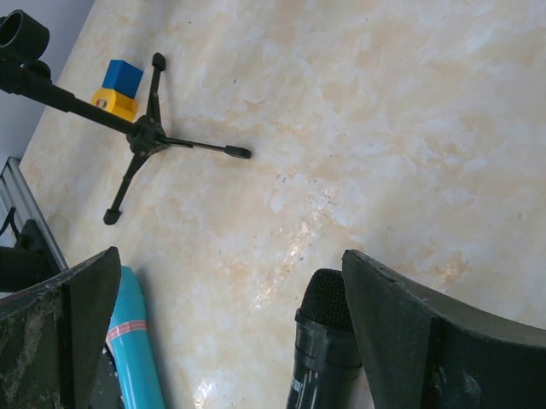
What distance is the small black tripod stand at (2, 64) from the robot's fingertips? Report lengths in cm. 23.4
For the light blue microphone, what's the left/right correction for the gripper? Report lengths in cm. Use signs: + is right. -10.0
In this picture, how far from the camera is the light blue microphone? Report lengths in cm. 34.1
